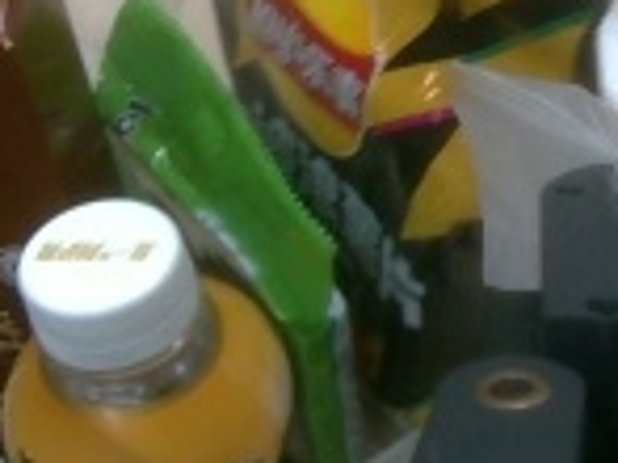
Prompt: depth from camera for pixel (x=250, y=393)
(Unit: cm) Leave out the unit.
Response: 20.3

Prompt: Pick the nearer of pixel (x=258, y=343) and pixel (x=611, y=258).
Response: pixel (x=611, y=258)

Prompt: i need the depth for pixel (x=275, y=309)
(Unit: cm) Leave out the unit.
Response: 22.0

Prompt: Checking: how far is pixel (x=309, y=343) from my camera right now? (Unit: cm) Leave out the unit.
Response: 21.7

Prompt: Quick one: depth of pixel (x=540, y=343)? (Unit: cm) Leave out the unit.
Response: 7.9

